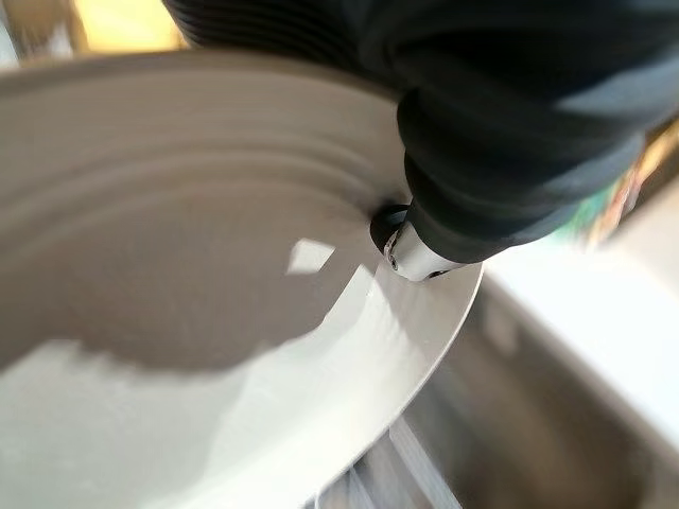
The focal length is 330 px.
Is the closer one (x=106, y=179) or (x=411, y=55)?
(x=411, y=55)

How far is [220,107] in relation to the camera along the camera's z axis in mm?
83

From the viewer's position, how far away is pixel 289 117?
80 millimetres

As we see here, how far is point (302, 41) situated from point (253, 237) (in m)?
0.07

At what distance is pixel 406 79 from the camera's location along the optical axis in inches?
2.71

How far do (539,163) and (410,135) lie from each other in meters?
0.03

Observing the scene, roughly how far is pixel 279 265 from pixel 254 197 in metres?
0.03

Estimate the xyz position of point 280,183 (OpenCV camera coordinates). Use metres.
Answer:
(-0.022, -0.030, 0.110)

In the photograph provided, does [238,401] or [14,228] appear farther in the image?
[238,401]

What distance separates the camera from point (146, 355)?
10.6cm

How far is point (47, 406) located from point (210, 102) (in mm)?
103

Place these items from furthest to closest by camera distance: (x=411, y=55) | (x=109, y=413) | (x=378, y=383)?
(x=378, y=383) > (x=109, y=413) > (x=411, y=55)

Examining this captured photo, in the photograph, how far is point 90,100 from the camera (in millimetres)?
67

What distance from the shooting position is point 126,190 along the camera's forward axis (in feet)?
0.31

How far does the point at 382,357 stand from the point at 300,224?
102 millimetres

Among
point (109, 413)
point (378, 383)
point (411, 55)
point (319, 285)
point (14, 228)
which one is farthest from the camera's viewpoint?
point (378, 383)

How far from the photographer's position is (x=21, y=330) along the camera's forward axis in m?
0.09

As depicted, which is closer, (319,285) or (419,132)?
(419,132)

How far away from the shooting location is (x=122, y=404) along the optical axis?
0.11 m

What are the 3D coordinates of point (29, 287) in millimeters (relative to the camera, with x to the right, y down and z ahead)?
(-84, 4, 88)

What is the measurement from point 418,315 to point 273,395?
86 mm

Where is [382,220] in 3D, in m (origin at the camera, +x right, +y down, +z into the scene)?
(0.015, -0.023, 0.143)

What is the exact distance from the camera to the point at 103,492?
0.13 meters
